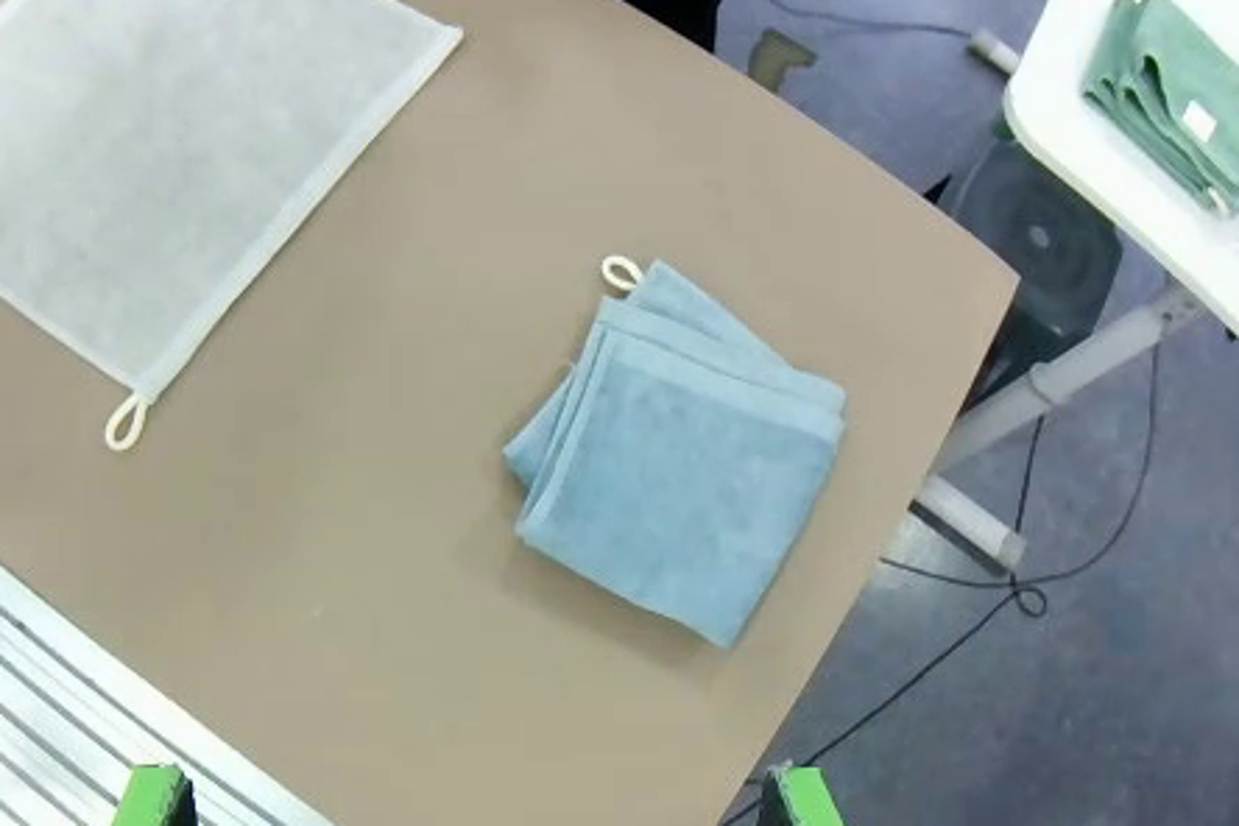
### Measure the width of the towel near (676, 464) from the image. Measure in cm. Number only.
17.3

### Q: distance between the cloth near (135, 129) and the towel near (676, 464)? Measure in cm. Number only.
44.4

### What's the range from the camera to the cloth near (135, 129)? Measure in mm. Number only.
662

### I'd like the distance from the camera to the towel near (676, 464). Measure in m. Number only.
0.610

